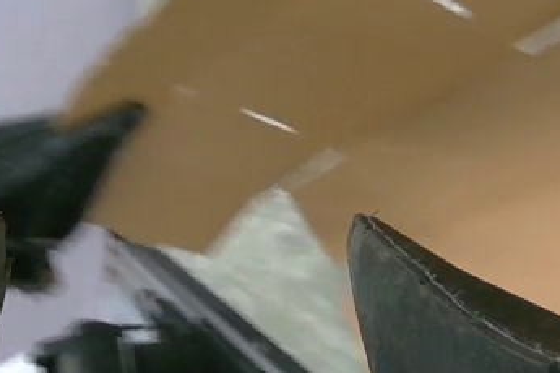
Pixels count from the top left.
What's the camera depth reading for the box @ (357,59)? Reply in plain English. Around 0.276 metres.
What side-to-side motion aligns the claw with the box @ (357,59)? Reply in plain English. Probably 0.073 metres right.
